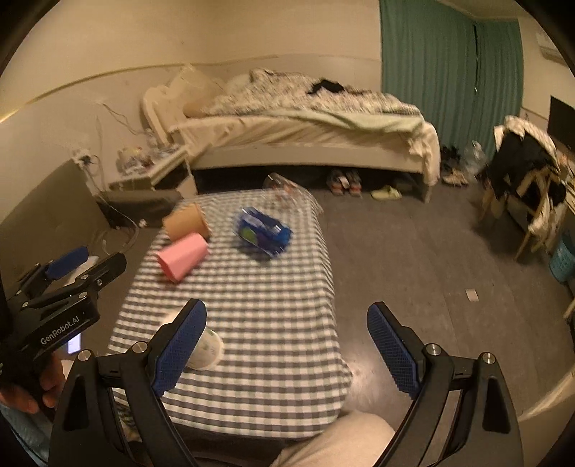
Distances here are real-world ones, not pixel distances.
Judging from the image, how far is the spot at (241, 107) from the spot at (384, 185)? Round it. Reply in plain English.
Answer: Straight-line distance, the spot at (241, 107) to the spot at (384, 185): 1.3 m.
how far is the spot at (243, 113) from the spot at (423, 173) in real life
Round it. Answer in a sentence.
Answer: A straight line from the spot at (423, 173) to the spot at (243, 113) would be 1.3 m long.
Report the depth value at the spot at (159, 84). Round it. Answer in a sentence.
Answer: From the viewpoint of this photo, the spot at (159, 84) is 1.3 m away.
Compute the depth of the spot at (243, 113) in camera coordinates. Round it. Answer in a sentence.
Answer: The spot at (243, 113) sits 1.3 m from the camera.
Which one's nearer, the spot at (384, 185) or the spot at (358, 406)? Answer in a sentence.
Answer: For the spot at (384, 185) versus the spot at (358, 406), closer to the camera is the spot at (358, 406).
